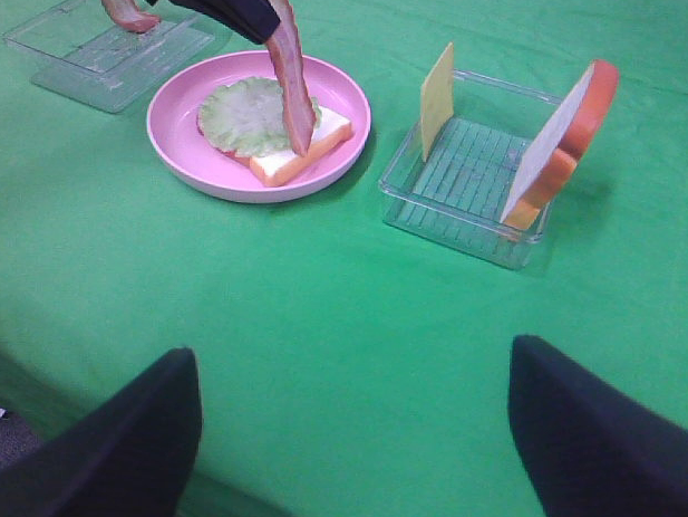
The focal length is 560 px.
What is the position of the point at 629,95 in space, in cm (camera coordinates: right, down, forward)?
(31.5, -18.0, 61.2)

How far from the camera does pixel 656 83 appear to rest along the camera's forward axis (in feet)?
2.063

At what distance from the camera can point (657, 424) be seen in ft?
0.274

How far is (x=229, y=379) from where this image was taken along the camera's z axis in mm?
383

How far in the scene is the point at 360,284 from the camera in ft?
1.430

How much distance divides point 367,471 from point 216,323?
148 millimetres

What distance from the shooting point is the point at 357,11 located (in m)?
0.698

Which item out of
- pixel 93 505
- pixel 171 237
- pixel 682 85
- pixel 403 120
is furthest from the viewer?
pixel 682 85

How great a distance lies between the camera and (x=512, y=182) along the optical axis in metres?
0.514

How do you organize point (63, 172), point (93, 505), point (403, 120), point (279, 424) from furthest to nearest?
point (403, 120) > point (63, 172) > point (279, 424) > point (93, 505)

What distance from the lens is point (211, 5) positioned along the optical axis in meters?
0.414

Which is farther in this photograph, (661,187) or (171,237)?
(661,187)

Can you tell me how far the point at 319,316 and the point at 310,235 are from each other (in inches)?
3.16

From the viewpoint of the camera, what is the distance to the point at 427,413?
14.68 inches

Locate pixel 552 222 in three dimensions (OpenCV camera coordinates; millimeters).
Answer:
(182, -31, 487)

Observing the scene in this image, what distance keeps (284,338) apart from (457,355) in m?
0.124

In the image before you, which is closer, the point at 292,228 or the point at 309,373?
the point at 309,373

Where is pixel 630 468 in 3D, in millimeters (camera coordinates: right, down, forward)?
(38, 28, 76)

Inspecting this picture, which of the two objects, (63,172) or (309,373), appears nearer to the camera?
(309,373)

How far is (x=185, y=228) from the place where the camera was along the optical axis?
0.463 metres

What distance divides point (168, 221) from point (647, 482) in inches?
17.30

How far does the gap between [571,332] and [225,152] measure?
12.82 inches

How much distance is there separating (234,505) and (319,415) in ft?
0.237
